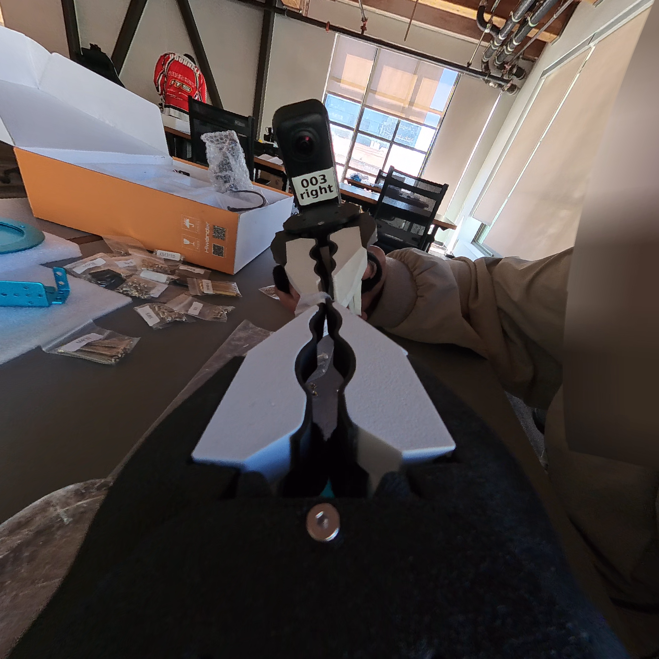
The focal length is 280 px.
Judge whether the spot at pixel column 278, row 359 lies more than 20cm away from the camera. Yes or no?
No.
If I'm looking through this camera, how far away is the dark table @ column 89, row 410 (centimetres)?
18.4cm.
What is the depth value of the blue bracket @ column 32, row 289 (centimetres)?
23.0cm.
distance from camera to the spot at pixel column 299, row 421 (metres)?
0.072m.
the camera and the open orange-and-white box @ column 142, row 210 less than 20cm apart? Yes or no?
No.
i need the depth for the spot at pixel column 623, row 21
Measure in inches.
101.9in.
